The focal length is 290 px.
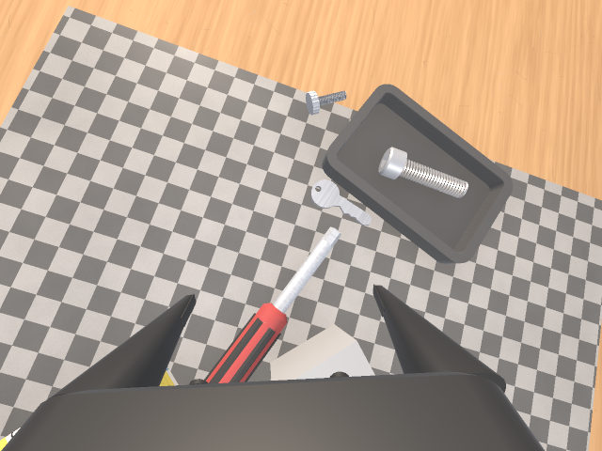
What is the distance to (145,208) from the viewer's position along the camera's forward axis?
17.6cm

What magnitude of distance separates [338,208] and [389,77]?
107mm

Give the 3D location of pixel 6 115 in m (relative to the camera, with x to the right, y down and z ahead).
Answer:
(-0.177, -0.067, 0.175)

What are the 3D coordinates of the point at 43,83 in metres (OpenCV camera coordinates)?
(-0.160, -0.088, 0.180)

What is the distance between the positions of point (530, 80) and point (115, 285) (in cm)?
32.9

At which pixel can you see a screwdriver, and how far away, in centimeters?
(267, 322), 15.7 centimeters

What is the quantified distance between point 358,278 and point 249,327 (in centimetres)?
7.4

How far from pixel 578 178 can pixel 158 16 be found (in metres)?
0.326

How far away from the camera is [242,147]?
19.0cm

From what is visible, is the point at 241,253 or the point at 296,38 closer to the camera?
the point at 241,253

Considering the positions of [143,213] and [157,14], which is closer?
[143,213]

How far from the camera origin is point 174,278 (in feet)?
0.564

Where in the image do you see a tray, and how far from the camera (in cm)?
(412, 196), 19.6 cm

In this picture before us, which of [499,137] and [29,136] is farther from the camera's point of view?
[499,137]

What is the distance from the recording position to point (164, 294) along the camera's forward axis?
0.170 meters

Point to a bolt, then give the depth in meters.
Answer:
(419, 173), 0.184 meters

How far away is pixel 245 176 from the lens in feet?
0.614

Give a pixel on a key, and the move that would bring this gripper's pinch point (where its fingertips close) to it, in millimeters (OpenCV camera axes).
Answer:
(334, 199), offset (29, -48, 55)

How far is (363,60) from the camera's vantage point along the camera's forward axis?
0.696ft

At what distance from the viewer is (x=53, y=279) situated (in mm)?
164

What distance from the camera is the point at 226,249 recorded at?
0.585 ft
